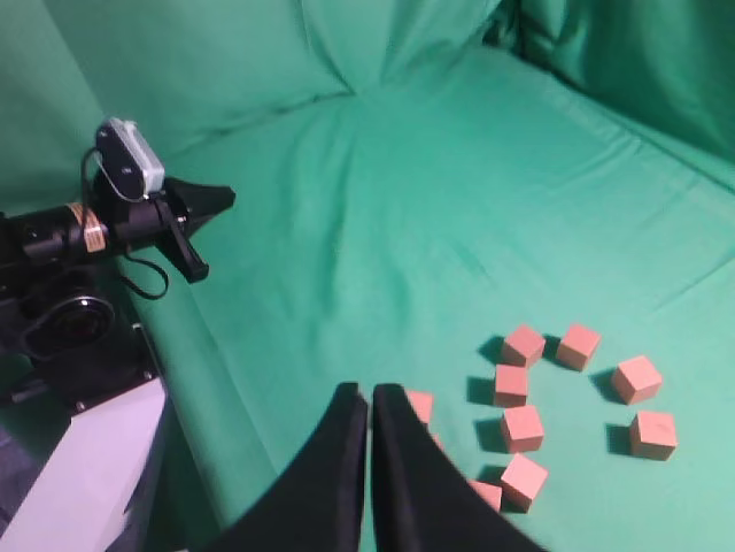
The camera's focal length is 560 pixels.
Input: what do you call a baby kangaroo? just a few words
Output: a joey
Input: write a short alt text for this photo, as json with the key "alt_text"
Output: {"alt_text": "a robot gripper's view of small reddish cubes on a green cloth, with a black robot arm at the left"}
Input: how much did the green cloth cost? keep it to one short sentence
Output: i can't tell the cloth's price from a photo.
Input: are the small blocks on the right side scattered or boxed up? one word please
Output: scattered
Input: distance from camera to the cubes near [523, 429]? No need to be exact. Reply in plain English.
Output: Roughly 0.51m from the viewpoint.
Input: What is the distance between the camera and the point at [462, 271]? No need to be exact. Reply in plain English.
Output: 0.68m, roughly.
